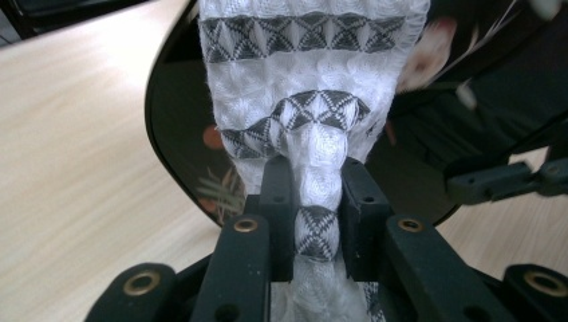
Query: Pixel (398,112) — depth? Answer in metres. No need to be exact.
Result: I'd say 0.14m.
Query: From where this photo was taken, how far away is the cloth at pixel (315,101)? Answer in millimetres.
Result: I'd estimate 85mm.
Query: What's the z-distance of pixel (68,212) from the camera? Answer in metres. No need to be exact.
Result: The depth is 0.24m.
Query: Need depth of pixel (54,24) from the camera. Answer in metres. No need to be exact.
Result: Roughly 0.75m from the viewpoint.
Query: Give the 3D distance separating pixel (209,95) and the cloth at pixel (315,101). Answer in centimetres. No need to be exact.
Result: Close to 7cm.
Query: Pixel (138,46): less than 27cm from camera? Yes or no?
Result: no
